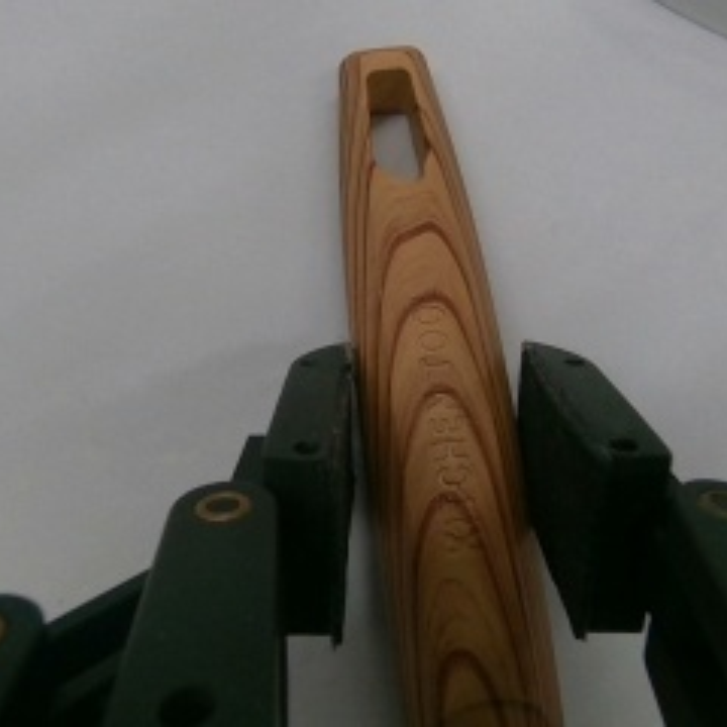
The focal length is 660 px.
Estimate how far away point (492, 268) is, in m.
0.117
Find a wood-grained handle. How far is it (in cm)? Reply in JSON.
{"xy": [461, 570], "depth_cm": 8.1}
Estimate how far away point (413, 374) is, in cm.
8.9
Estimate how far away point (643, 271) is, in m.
0.117
